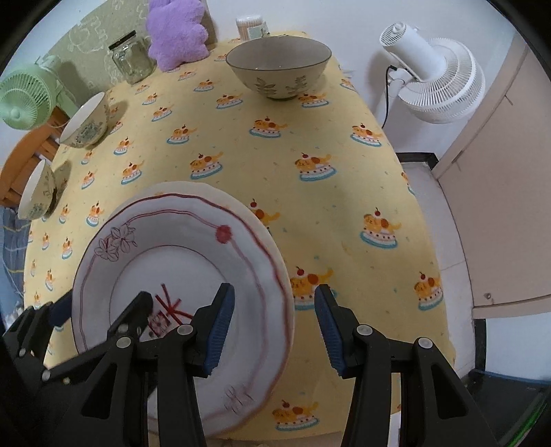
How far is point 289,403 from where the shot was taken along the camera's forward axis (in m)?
0.135

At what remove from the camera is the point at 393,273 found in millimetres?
163

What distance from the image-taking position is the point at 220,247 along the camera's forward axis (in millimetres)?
135

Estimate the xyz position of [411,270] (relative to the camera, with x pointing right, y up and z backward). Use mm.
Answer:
(125, -32, -161)

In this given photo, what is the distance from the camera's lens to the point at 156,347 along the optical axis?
6.8 cm

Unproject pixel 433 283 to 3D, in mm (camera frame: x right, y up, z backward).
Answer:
(150, -45, -154)

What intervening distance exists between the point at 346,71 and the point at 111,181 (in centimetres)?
67.7

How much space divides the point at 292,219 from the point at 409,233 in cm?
11.4

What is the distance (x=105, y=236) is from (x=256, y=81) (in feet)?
0.702

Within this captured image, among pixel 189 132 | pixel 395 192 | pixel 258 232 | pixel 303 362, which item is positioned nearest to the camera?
pixel 258 232

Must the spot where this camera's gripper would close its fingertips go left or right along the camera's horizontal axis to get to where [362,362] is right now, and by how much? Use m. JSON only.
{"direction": "right", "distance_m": 0.031}

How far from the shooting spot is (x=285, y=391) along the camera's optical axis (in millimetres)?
140

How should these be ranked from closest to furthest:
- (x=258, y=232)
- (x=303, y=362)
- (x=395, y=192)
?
(x=258, y=232), (x=303, y=362), (x=395, y=192)

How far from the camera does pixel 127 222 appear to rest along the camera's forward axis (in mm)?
143

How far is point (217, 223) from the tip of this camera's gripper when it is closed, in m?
0.059

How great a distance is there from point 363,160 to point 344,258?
0.359 feet

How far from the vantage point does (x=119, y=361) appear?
0.170 feet

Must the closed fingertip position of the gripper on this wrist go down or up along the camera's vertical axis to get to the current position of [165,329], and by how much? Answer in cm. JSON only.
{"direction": "down", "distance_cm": 3.5}

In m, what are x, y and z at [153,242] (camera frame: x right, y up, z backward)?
(-0.097, -0.005, -0.152)

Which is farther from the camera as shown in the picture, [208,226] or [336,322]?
[208,226]

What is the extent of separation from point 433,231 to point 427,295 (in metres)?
1.004

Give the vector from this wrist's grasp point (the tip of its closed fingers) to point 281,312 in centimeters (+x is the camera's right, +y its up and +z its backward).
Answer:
(0.3, -0.4, 2.1)

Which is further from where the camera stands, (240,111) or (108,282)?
(240,111)

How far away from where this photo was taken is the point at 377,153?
0.202 metres

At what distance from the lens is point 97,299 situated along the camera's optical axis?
129mm

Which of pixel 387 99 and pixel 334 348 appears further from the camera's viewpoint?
pixel 387 99

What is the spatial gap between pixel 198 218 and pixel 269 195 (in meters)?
0.078
